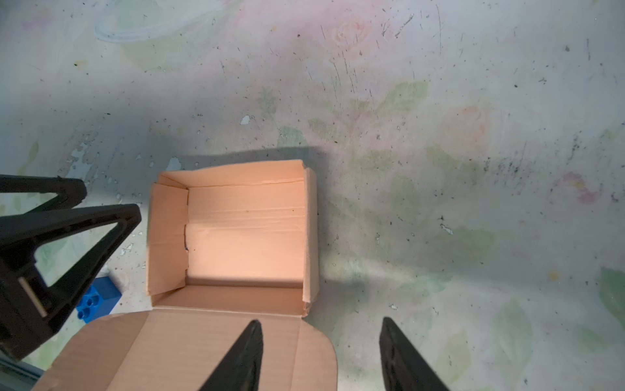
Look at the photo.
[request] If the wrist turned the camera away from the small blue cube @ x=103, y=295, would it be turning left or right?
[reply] right
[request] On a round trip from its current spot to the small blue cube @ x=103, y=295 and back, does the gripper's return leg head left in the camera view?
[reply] no
